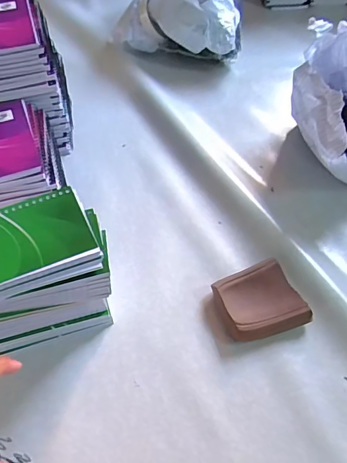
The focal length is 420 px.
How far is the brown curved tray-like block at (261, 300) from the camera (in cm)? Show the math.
Endpoints: (223, 326), (299, 294)
Physical size: about 9.3 cm
Apparent size = sqrt((299 - 223)^2 + (326 - 294)^2) = 82 px
Depth = focal length * physical size / apparent size = 420 * 9.3 / 82 = 47.6 cm
